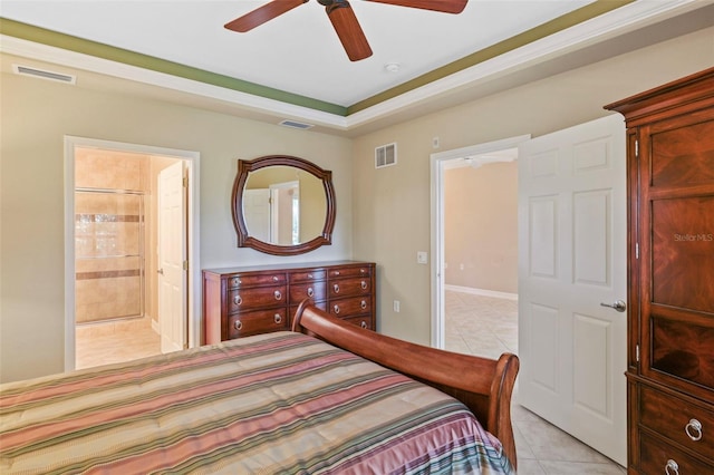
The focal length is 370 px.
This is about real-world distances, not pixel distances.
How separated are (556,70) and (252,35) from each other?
7.04ft

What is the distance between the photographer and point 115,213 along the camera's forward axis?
5730 millimetres

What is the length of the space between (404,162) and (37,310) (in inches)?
135

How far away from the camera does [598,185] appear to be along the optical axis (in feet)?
7.37

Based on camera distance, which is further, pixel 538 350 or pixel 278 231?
pixel 278 231

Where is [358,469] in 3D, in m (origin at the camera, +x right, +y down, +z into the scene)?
(0.00, 0.65, 1.02)

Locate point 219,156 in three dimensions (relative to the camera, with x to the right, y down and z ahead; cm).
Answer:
(-137, -80, 364)

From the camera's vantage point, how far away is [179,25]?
8.00 ft

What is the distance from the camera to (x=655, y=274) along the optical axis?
5.33ft

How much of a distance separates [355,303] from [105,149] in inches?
106

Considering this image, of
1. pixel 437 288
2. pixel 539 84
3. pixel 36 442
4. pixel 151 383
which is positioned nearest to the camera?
pixel 36 442

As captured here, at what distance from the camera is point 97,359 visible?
3.97m

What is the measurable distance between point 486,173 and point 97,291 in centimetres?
703

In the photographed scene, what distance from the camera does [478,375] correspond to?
1.41 m

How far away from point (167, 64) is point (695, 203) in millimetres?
3449

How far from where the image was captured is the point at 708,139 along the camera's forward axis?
4.71ft

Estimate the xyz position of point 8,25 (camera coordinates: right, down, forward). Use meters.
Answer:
(-2.23, -1.36, 2.35)

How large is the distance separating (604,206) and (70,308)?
3.89m

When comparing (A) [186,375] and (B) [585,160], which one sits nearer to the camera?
(A) [186,375]

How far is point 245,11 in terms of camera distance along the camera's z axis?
7.68ft

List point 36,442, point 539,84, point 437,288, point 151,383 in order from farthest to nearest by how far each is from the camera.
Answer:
point 437,288 → point 539,84 → point 151,383 → point 36,442

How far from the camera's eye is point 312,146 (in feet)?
14.1

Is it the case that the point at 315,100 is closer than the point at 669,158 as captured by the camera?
No
